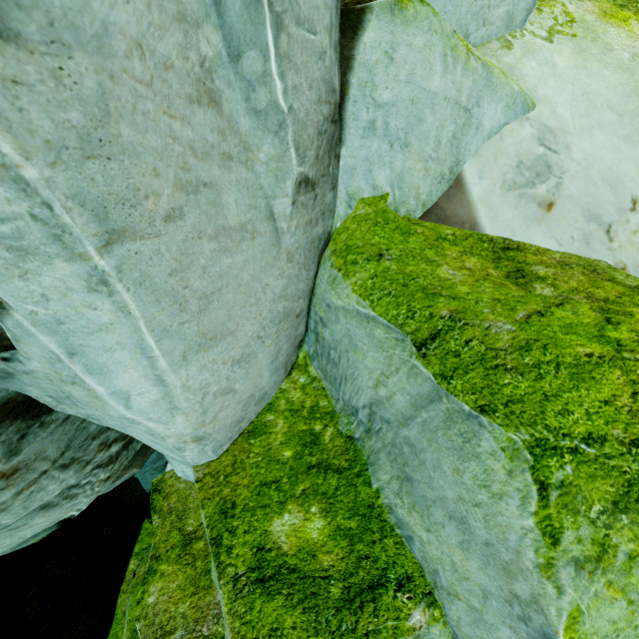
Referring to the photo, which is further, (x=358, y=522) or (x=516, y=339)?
(x=358, y=522)

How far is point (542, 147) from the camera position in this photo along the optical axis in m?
1.85

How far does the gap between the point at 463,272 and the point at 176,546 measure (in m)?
2.89

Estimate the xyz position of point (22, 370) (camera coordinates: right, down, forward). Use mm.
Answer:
(-1121, 194, 1206)

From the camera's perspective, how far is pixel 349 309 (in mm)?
1553

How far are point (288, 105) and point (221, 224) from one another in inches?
19.2

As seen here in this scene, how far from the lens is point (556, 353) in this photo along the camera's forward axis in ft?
3.66

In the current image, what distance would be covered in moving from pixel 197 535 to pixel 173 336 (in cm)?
213

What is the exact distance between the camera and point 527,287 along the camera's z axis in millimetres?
1466

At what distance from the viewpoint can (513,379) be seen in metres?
1.08

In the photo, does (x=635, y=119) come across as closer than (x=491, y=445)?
No

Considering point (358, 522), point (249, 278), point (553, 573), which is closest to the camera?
point (553, 573)

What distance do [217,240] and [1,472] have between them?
4.35ft

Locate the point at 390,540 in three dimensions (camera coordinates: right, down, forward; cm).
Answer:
(32, 100, 145)

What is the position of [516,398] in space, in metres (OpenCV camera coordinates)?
(0.65, 0.26, 1.05)

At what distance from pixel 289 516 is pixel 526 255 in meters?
1.81

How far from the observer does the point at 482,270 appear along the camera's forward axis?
1600 millimetres

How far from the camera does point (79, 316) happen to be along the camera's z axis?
40.1 inches

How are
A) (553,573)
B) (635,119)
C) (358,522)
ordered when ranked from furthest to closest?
(635,119) > (358,522) > (553,573)

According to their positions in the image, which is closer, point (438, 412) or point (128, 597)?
point (438, 412)

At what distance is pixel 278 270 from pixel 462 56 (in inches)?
57.1

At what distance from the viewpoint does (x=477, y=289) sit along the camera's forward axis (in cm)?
144

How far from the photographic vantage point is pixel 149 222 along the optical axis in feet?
3.27
